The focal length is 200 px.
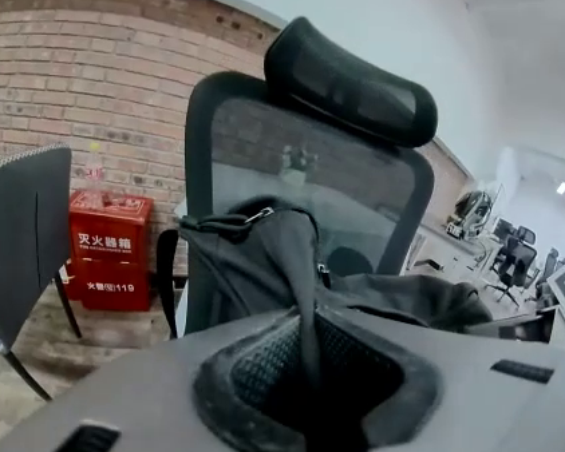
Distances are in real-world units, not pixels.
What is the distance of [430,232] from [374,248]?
1011mm

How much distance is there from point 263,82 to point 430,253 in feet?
9.970

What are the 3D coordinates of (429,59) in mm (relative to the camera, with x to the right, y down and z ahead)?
(956, -1109, 878)

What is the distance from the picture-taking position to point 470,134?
1.445m

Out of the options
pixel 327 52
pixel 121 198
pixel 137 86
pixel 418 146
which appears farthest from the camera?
pixel 121 198

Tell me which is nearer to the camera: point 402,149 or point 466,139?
point 402,149

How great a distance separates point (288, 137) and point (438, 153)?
6.486 ft

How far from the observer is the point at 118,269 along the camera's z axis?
74.4cm

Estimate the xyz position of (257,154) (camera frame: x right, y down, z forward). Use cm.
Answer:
(-3.9, -10.8, 29.5)

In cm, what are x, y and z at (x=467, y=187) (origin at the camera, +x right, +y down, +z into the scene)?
(244.5, -47.3, 201.1)

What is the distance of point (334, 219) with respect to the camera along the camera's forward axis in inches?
13.96

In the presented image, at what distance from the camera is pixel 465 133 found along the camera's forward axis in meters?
1.393

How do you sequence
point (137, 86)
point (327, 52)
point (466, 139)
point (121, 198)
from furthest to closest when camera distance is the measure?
point (466, 139) → point (121, 198) → point (137, 86) → point (327, 52)

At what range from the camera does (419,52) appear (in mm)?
835

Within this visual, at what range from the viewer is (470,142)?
150.5 cm

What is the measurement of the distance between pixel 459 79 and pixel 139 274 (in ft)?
8.369

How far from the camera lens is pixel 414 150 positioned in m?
0.367

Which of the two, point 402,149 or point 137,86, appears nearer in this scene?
point 402,149

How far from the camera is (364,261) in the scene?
1.283 feet

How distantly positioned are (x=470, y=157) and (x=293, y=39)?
8.329 ft

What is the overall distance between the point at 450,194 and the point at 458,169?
0.330 metres

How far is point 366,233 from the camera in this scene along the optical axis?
1.243ft

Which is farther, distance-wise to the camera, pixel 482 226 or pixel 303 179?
pixel 482 226
